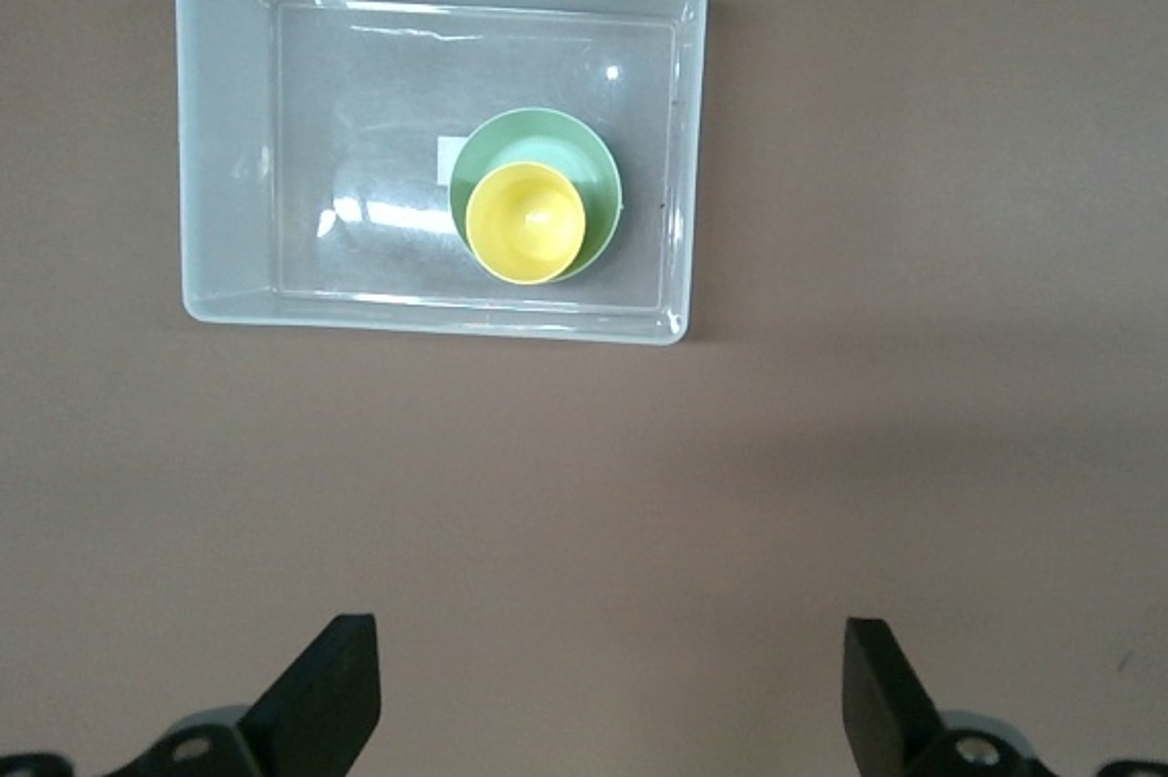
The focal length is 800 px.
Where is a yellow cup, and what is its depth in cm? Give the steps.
Location: (524, 223)
Edge pixels: (525, 162), (525, 283)
Apparent size = 283 - 162 = 121 px
True size ≈ 7.8 cm
Depth = focal length * true size / apparent size = 800 * 7.8 / 121 = 51.6 cm
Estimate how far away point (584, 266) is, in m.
0.564
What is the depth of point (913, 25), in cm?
58.1
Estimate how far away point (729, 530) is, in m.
0.629
